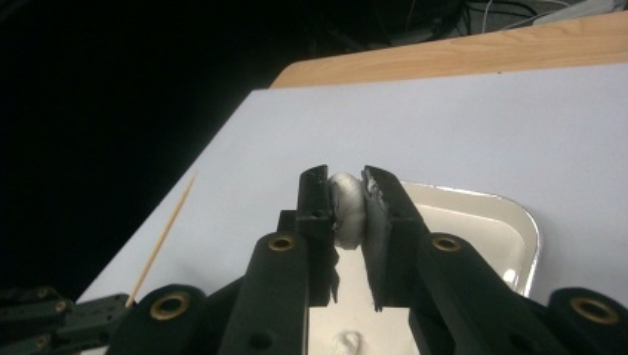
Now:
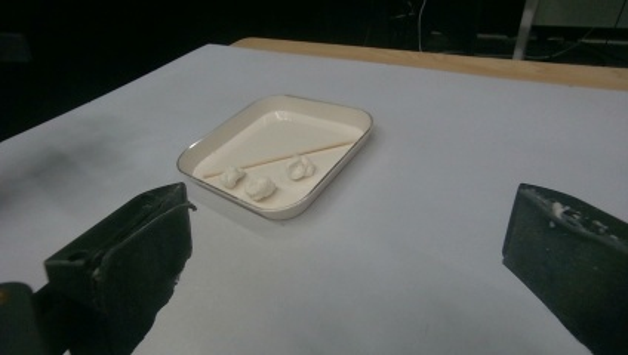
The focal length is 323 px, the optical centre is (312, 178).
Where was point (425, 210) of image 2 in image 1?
out of view
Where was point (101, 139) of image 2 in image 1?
[180, 265]
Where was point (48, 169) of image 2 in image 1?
hidden
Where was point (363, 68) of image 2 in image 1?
[462, 89]
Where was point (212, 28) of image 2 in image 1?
[249, 49]
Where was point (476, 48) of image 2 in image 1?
out of view
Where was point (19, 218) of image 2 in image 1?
out of view
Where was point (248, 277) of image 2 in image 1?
out of view
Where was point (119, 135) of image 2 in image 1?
[195, 256]
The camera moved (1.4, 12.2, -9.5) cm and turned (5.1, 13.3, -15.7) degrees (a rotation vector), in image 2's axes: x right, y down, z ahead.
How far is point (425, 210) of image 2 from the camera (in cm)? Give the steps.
Match in image 1: out of view, so can't triangulate
Depth by eye ≈ 23.1 cm
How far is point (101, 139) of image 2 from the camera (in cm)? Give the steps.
Match in image 1: (180, 265)
Lens distortion: small
Corrected for the turn = (180, 265) rotated by (-5.1, -13.3, 15.7) degrees = (49, 254)
Parallax in y = 254 − 139 = 115 px
Pixels from centre = 254 − 178 = 76 px
Depth = (focal length × move down − pixels from centre × move ahead) ÷ parallax = (323 × 12.2 − 76 × (-9.5)) ÷ 115 = (3940.6 − (-722)) ÷ 115 = 4662.6 ÷ 115 = 40.5 cm
